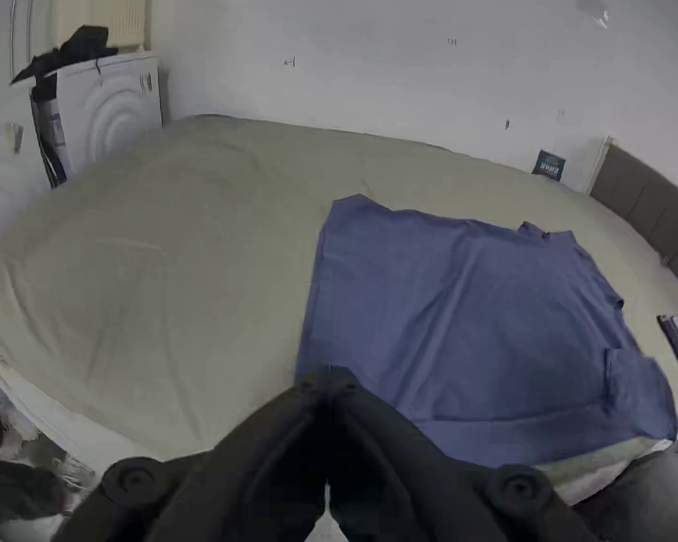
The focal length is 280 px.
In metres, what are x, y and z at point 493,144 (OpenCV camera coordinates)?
(0.699, -0.558, 1.044)

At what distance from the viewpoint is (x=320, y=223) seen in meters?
0.47

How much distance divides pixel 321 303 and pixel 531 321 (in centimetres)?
31.0

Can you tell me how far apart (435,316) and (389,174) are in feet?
1.49

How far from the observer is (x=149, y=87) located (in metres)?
0.82

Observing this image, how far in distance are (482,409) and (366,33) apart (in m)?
1.21

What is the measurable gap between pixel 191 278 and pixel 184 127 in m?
0.84

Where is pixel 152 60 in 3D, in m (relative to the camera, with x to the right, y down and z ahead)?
(-0.788, -0.877, 0.766)

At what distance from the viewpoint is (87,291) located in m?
0.28

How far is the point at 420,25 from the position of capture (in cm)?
76.4

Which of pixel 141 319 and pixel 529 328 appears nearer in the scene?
pixel 141 319

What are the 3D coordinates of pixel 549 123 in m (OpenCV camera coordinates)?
(0.983, -0.661, 0.927)

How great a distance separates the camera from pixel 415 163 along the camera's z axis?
0.80 meters

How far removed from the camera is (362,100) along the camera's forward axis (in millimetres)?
1000

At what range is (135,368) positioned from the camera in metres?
0.23

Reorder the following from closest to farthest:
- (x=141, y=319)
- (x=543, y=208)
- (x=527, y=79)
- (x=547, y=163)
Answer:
(x=141, y=319) < (x=543, y=208) < (x=527, y=79) < (x=547, y=163)

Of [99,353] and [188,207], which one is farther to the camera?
[188,207]

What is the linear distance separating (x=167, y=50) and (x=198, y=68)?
0.695ft

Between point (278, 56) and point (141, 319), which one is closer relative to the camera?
point (141, 319)

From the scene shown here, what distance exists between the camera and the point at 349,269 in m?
0.39

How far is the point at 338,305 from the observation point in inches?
13.34

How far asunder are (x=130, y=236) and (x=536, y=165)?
5.071 ft

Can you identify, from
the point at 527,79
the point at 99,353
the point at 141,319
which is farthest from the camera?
the point at 527,79
